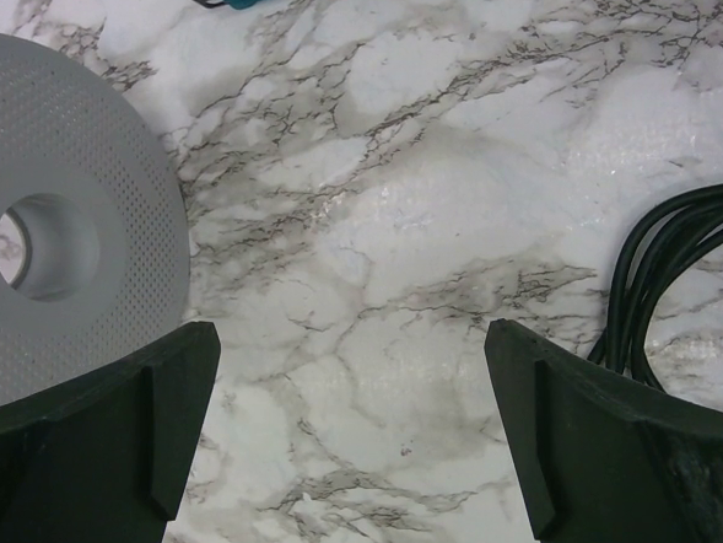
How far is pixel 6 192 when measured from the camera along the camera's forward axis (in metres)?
0.22

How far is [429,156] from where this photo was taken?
10.73 inches

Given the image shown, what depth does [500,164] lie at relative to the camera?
260 millimetres

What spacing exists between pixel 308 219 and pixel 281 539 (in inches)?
9.01

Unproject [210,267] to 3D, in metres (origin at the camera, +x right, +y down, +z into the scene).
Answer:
(-0.104, -0.003, 0.334)

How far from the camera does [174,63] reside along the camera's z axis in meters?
0.32

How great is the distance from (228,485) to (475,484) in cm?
18.1

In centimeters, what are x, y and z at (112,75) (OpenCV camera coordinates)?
(-17.8, -14.0, 34.4)

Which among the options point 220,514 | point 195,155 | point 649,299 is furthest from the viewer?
point 220,514

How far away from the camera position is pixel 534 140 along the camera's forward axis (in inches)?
9.91

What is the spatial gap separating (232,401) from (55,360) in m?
0.13

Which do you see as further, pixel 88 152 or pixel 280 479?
pixel 280 479

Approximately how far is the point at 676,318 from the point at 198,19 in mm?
335

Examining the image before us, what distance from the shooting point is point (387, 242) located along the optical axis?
0.944 ft

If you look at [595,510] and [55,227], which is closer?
[595,510]

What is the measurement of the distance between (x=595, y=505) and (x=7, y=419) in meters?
0.10

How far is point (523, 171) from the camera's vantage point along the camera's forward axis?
25.6cm

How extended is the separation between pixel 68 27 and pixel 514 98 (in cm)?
32.5

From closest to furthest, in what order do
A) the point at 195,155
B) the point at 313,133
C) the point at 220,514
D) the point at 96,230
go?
the point at 96,230
the point at 313,133
the point at 195,155
the point at 220,514

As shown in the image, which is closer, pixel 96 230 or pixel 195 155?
pixel 96 230

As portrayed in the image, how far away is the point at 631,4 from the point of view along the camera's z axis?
229 millimetres

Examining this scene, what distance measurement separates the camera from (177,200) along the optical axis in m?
0.33

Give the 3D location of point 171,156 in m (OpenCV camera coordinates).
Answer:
(-0.132, -0.080, 0.335)
